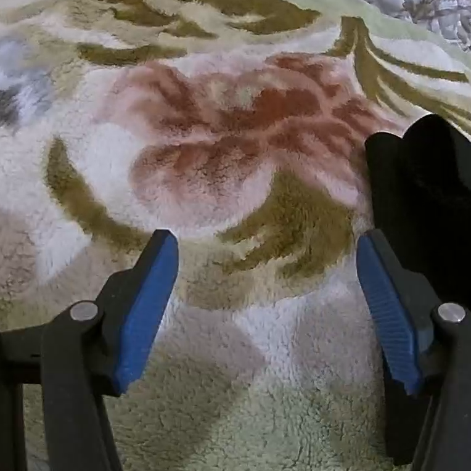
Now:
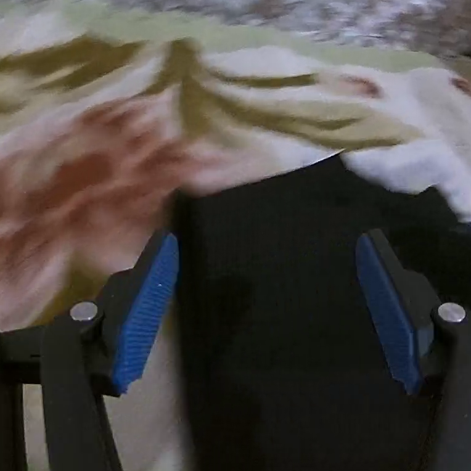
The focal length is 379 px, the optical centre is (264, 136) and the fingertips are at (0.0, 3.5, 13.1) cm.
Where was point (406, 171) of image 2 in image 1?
out of view
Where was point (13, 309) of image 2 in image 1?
[211, 211]
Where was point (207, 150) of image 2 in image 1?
[388, 114]
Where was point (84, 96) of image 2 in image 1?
[273, 43]
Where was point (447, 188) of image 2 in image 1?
out of view
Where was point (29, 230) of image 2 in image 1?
[230, 143]
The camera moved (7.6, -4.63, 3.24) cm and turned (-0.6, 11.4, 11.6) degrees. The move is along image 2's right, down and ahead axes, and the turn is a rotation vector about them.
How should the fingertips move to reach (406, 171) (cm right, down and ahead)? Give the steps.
Match in image 1: out of view, so can't triangulate
Depth ≈ 31.7 cm
Right of the camera ≈ 12.5 cm
Down from the camera ≈ 3.0 cm
Offset = (right, down, depth) - fingertips = (12.5, 3.0, 31.7) - (0.0, 3.5, 13.1) = (12.5, -0.5, 18.6) cm
Between the fingers? no
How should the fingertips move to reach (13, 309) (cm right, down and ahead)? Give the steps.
Match in image 1: (211, 211)
Lens distortion: too large to triangulate
Depth ≈ 15.1 cm
Right of the camera ≈ -13.1 cm
Down from the camera ≈ 9.0 cm
Offset = (right, down, depth) - fingertips = (-13.1, 9.0, 15.1) - (0.0, 3.5, 13.1) = (-13.1, 5.5, 2.0) cm
Between the fingers? no
